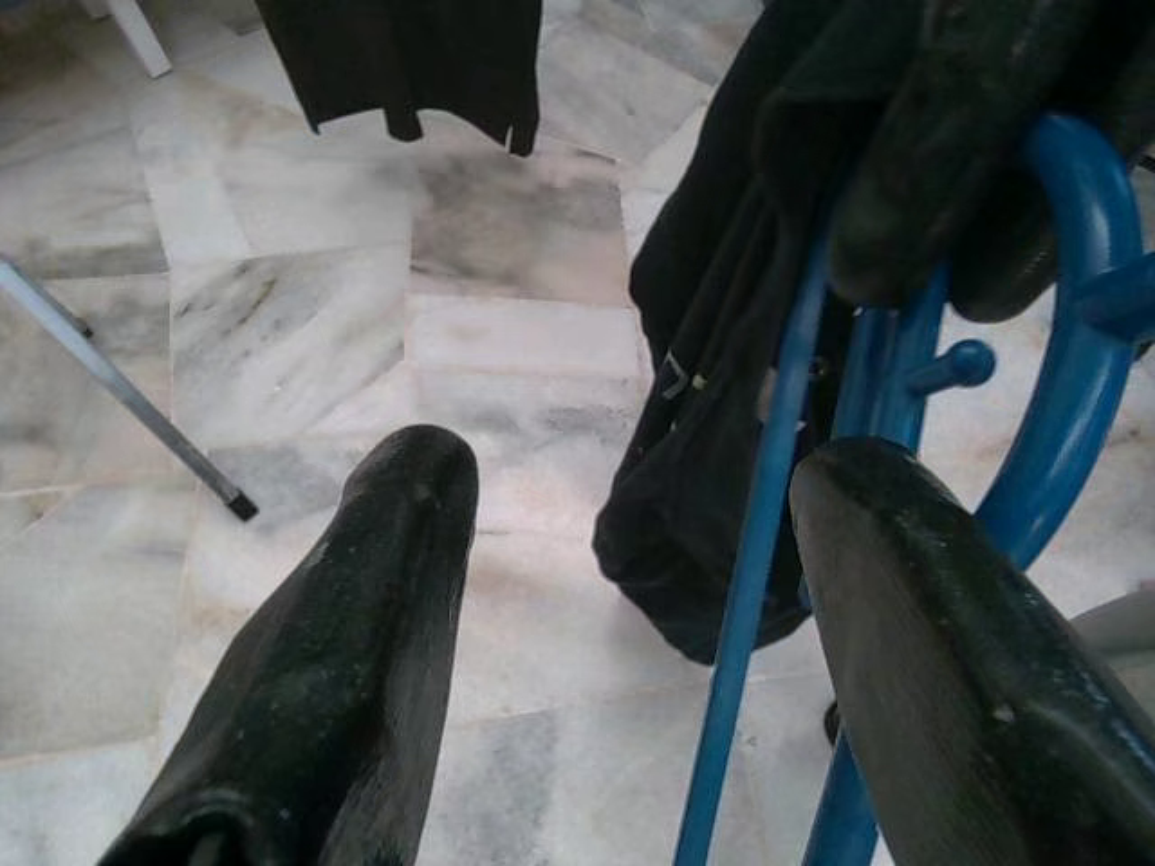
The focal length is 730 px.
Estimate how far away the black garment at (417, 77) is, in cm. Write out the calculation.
Real size ≈ 30.2 cm
Opposite edges: (289, 77), (535, 77)
Size in the image = 535 - 289 = 246 px
Depth = focal length * real size / size in the image = 730 * 30.2 / 246 = 89.6 cm
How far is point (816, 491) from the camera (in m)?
0.10
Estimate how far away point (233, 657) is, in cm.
6.1
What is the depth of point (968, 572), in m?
0.07
